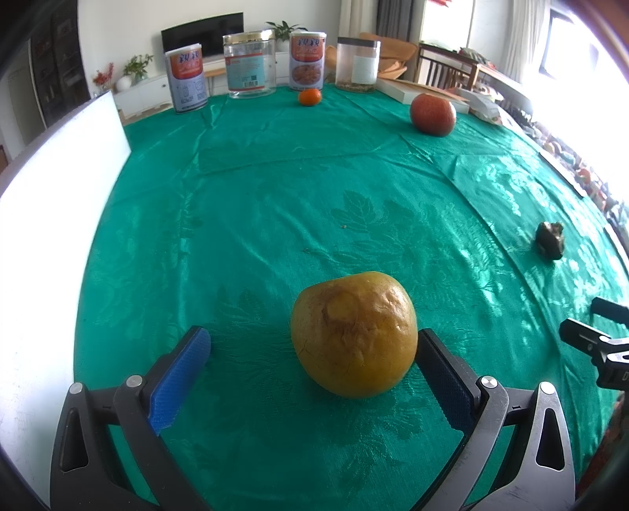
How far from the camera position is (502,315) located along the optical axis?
122 millimetres

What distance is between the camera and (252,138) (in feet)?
0.773

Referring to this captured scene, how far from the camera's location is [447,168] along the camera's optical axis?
22.1 cm

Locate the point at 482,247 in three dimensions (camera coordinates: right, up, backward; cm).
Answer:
(13.4, 1.1, -15.6)

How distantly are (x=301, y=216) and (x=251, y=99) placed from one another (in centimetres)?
30.8

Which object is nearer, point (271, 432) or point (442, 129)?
point (271, 432)

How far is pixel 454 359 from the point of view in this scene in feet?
0.254

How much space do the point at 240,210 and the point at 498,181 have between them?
0.295m

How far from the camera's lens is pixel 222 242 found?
14.8 cm

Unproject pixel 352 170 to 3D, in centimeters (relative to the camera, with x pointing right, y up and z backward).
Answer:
(3.5, 8.0, -20.2)

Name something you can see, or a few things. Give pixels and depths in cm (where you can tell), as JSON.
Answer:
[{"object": "yellow pear-like fruit", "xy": [354, 334], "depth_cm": 7.7}, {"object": "clear jar", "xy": [249, 65]}, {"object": "white board", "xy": [59, 165]}, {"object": "plastic container", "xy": [357, 64], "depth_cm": 33.7}]

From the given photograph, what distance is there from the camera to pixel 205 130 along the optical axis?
25.6 cm

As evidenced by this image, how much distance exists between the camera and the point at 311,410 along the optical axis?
3.71 inches

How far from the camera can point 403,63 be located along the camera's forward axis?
1588 millimetres

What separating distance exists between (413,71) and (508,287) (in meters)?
2.542

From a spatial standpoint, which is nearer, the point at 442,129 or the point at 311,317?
the point at 311,317

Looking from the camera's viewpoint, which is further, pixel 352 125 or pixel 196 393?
pixel 352 125

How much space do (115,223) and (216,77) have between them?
2455 millimetres
